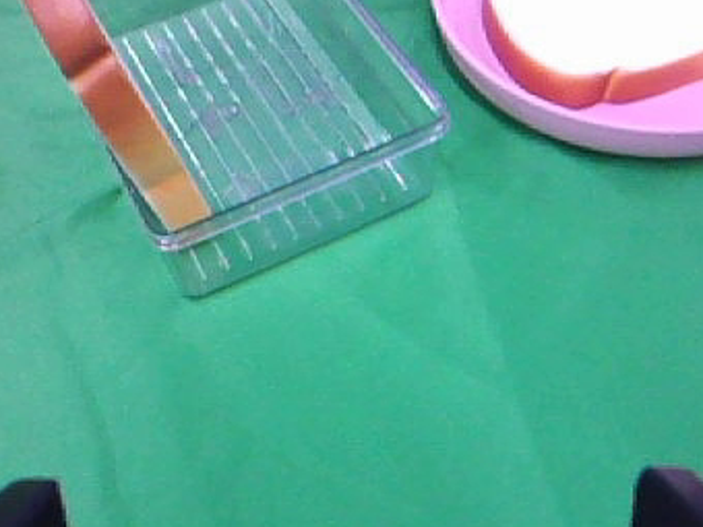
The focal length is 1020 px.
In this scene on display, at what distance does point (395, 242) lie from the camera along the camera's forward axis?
1.453 feet

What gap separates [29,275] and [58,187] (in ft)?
0.166

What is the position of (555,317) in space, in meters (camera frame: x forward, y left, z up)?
(0.417, -0.083, -0.022)

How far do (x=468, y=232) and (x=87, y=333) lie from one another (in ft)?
0.549

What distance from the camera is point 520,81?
48.6 centimetres

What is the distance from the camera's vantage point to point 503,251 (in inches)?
17.25

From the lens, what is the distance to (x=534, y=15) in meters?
0.489

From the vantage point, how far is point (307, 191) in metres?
0.408

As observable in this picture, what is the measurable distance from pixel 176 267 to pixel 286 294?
47 millimetres

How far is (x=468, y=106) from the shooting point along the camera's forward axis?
489 mm

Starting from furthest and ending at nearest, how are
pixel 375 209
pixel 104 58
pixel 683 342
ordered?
pixel 375 209 > pixel 683 342 > pixel 104 58

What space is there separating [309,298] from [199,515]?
0.337 feet

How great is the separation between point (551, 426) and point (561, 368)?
26mm

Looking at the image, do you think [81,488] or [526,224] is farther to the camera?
[526,224]

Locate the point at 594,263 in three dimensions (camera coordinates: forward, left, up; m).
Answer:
(0.433, -0.103, 0.000)

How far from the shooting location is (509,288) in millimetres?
427

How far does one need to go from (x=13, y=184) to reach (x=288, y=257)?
0.138 meters

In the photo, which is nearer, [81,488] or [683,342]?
[81,488]

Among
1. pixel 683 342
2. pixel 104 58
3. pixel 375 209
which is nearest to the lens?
pixel 104 58

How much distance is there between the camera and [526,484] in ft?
1.229

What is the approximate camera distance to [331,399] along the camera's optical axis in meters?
0.399

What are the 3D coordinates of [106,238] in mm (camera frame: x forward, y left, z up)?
(452, 109, 11)

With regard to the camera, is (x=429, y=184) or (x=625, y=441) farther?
(x=429, y=184)
